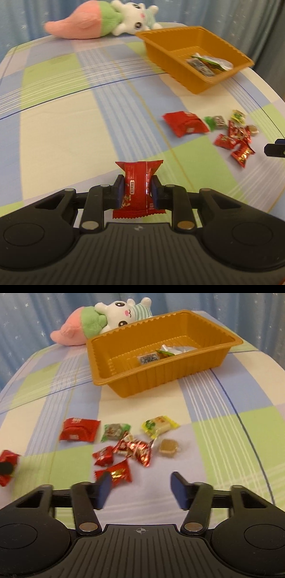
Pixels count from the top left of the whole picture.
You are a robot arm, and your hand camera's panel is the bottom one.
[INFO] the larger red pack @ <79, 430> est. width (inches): 1.4
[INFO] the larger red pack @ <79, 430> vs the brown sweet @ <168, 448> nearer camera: brown sweet
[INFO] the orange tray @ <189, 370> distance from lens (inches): 11.8
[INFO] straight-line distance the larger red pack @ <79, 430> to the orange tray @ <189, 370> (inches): 8.4
